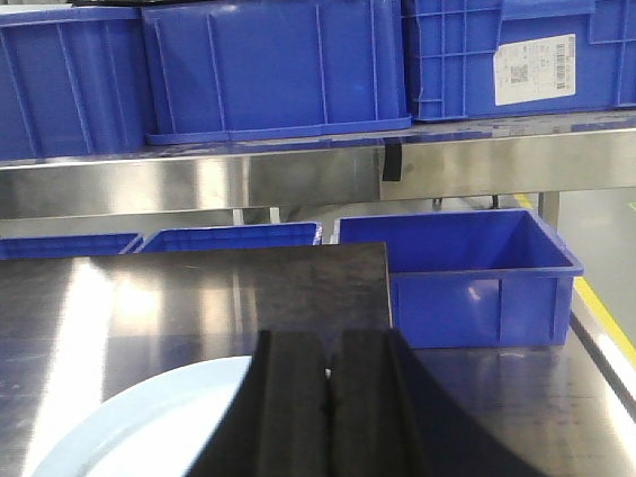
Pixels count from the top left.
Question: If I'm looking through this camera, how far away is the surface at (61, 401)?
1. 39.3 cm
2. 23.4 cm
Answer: 1.

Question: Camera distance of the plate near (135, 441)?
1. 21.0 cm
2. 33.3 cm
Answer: 2.

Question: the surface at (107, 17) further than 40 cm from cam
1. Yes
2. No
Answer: 1.

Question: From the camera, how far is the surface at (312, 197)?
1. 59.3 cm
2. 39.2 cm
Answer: 1.

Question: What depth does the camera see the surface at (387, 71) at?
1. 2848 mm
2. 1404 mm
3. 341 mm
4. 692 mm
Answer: 4.

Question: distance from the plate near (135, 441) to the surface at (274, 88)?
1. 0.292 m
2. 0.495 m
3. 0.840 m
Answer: 2.

